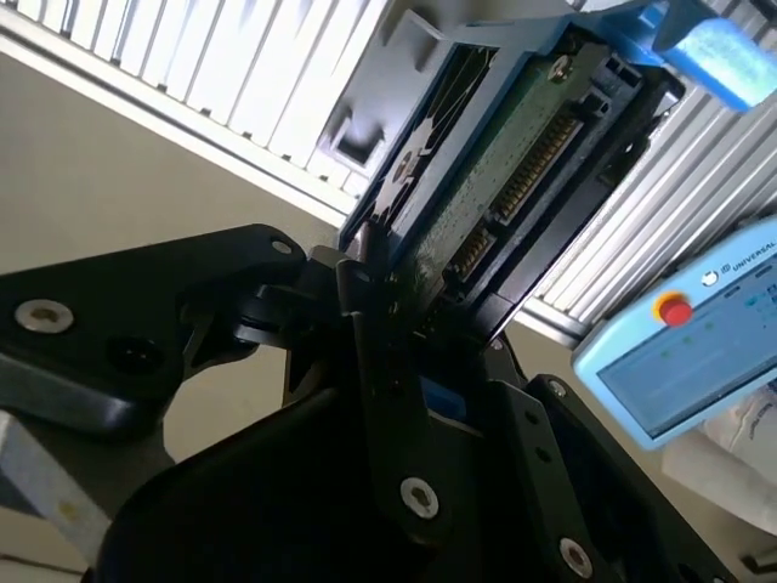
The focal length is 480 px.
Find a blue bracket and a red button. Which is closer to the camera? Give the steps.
Blue bracket: at (684, 35), depth ≈ 8.1 cm
Red button: at (675, 310), depth ≈ 49.3 cm
Depths: 8.1 < 49.3
Closer: blue bracket
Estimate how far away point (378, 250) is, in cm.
14.5
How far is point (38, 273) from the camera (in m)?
0.073
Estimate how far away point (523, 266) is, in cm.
11.1
